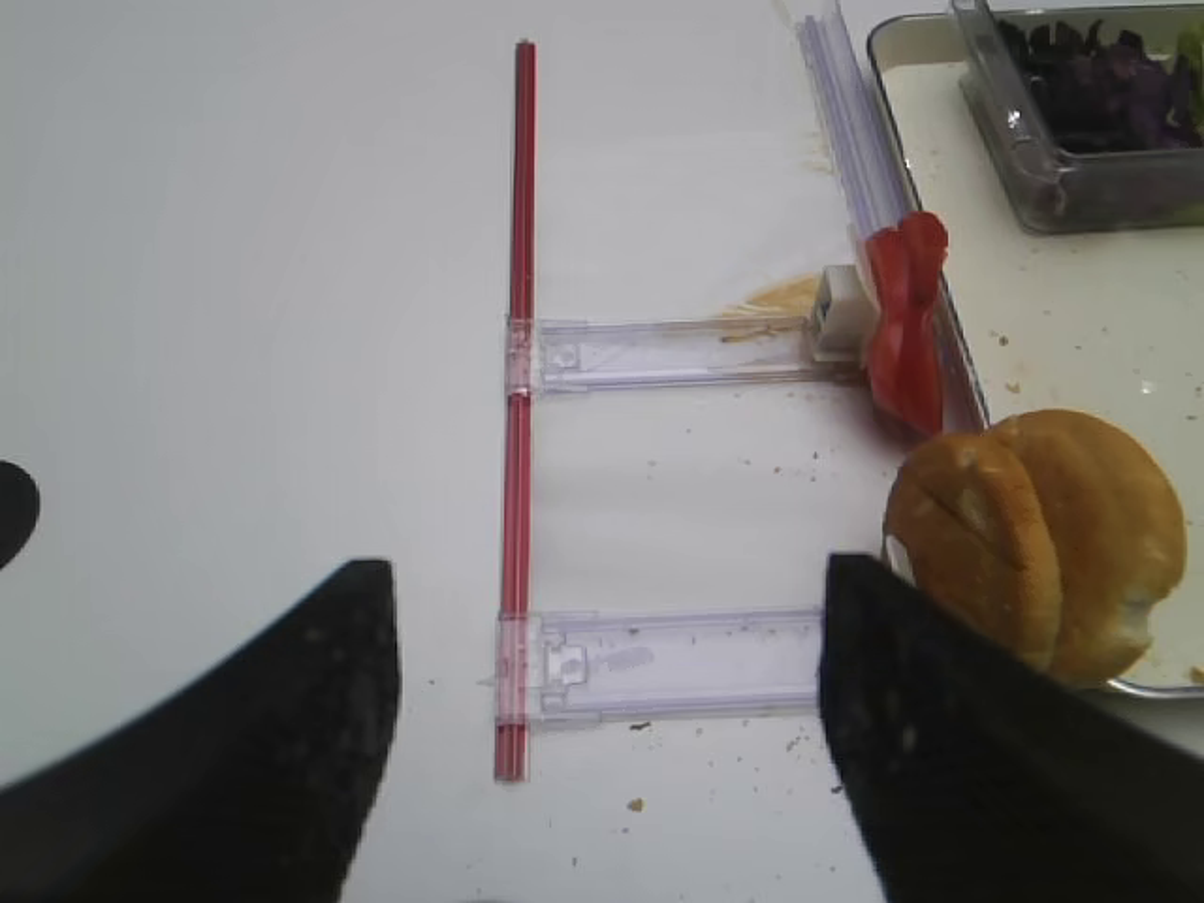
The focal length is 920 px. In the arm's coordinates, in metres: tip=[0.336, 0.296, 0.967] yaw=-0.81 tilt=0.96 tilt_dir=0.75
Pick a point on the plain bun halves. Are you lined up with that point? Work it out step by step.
Plain bun halves: pixel (1035, 548)
Where the gripper would land if lowered straight down: (595, 860)
Offset right in the image: about 0.121 m
Offset up in the image: about 0.065 m
Image right, in the arm's axes = (cos(yaw), sin(yaw)) = (cos(-0.81), sin(-0.81)) = (0.689, -0.724)
Image up, in the arm's axes = (-sin(yaw), cos(yaw)) = (0.724, 0.689)
Move = offset right * image right + offset up * image up = 0.121 * (0.689, -0.724) + 0.065 * (0.724, 0.689) = (0.130, -0.043) m
Target = tip + move = (0.336, 0.296) + (0.130, -0.043) = (0.466, 0.253) m
Distance to move = sqrt(0.130^2 + (-0.043)^2) = 0.137 m
Lined up (within 0.02 m)? 0.137 >= 0.02, so no
